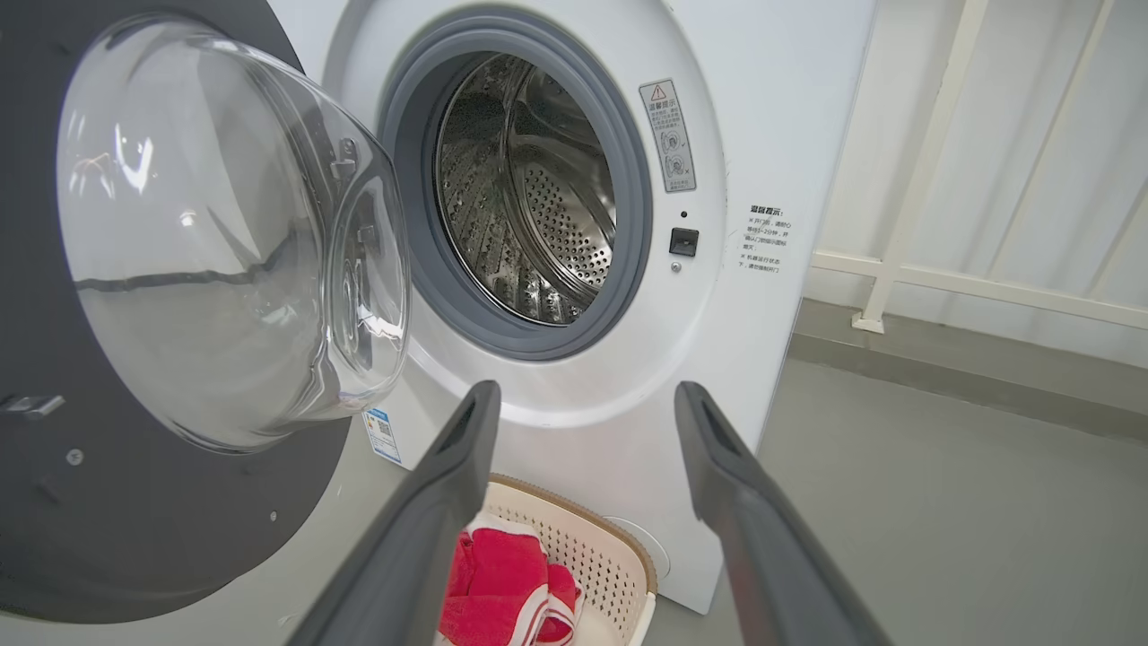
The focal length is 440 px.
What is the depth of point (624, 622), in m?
0.480
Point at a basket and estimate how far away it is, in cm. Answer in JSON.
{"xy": [587, 544], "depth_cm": 50.5}
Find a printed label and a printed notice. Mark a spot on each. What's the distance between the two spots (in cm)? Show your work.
Printed label: pixel (659, 97), depth ≈ 32.7 cm
Printed notice: pixel (763, 249), depth ≈ 31.8 cm
Offset in the image plane ≈ 13.7 cm
Depth offset = 32.7 − 31.8 = 0.9 cm
Total distance = √(offset in the image plane² + depth offset²) = √(13.7² + 0.9²) = 13.7 cm
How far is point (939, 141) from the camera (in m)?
0.826
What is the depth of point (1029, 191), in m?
0.836
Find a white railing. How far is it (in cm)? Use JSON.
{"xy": [886, 267], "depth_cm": 94.4}
